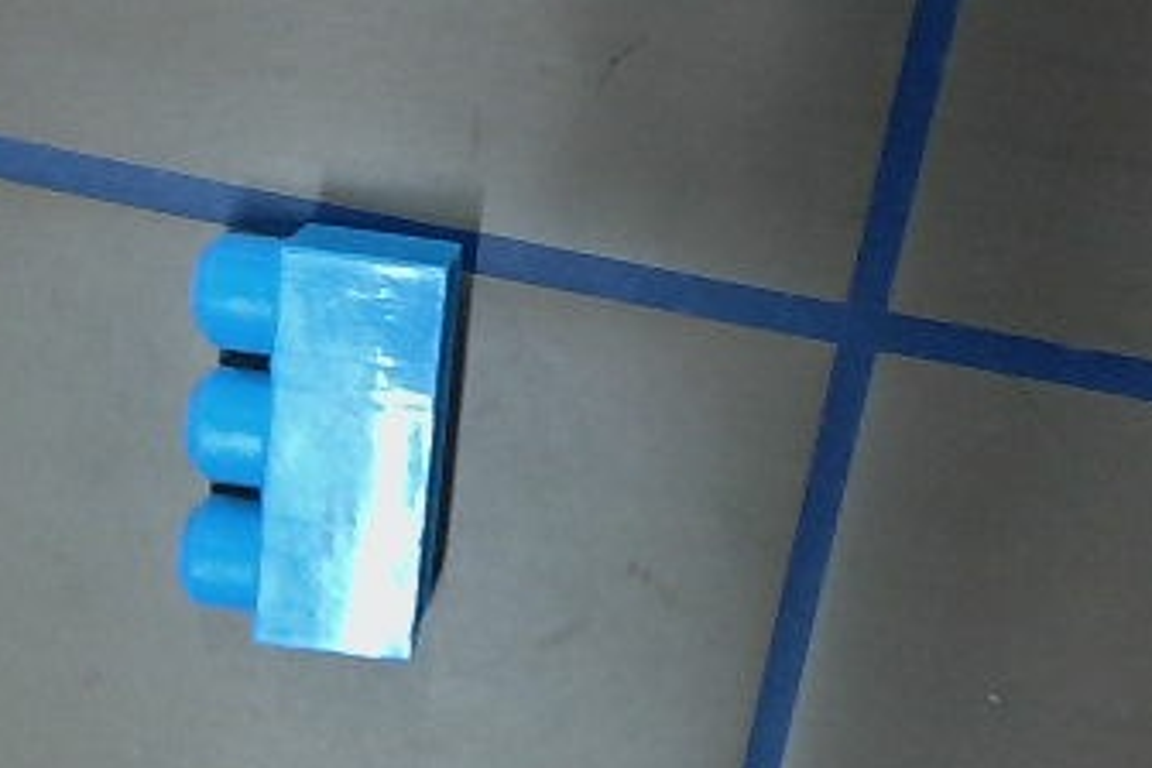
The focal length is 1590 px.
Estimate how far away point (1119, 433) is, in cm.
38.9
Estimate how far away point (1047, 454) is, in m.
0.390
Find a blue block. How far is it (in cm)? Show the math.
Location: (341, 430)
Opposite edges: (299, 647), (333, 231)
Size in pixels = sqrt((333 - 299)^2 + (647 - 231)^2) = 417 px
Physical size: about 9.6 cm
Depth = focal length * physical size / size in pixels = 1590 * 9.6 / 417 = 36.6 cm
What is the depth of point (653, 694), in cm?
40.6
